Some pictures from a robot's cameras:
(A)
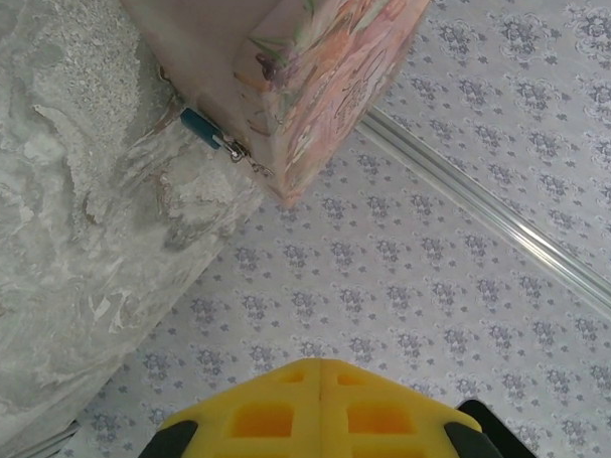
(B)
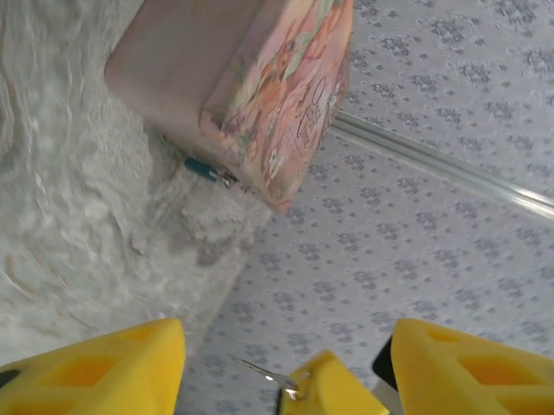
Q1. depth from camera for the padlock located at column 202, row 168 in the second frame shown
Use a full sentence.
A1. Measured from the camera, the padlock located at column 202, row 168 in the second frame shown is 303 millimetres away.

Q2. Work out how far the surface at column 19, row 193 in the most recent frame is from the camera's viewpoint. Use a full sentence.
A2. Relative to the camera, the surface at column 19, row 193 in the most recent frame sits at a depth of 192 millimetres.

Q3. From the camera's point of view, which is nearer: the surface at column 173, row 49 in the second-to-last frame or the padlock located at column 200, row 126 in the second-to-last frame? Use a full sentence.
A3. Between the surface at column 173, row 49 in the second-to-last frame and the padlock located at column 200, row 126 in the second-to-last frame, the one that comes first in depth is the surface at column 173, row 49 in the second-to-last frame.

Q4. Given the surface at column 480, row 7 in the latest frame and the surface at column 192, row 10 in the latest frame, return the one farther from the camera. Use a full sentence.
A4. Checking the surface at column 480, row 7 in the latest frame against the surface at column 192, row 10 in the latest frame, the farther from the camera turns out to be the surface at column 480, row 7 in the latest frame.

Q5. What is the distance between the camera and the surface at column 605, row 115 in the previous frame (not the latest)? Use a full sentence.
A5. The distance from the camera to the surface at column 605, row 115 in the previous frame (not the latest) is 478 millimetres.

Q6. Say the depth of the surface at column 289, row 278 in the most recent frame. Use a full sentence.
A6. The surface at column 289, row 278 in the most recent frame lies at roughly 733 millimetres from the camera.

